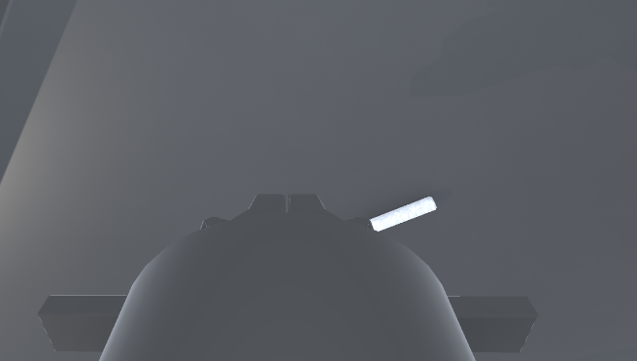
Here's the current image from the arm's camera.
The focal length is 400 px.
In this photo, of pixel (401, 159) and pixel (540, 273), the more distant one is pixel (540, 273).
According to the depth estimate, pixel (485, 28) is 15 centimeters from the camera.
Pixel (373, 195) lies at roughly 18 centimeters from the camera.
